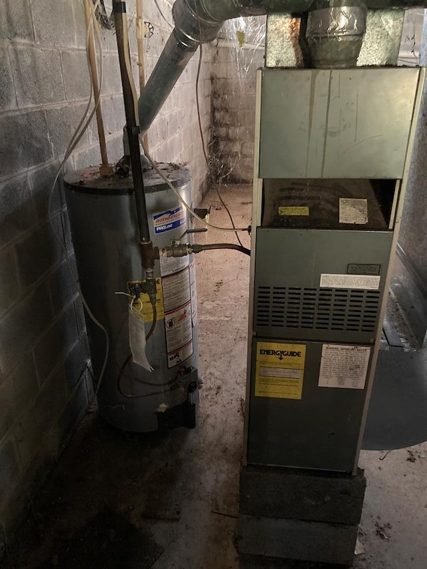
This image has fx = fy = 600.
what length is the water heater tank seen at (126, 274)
99 cm
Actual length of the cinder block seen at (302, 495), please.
41 cm
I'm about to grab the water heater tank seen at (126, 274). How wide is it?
42 cm
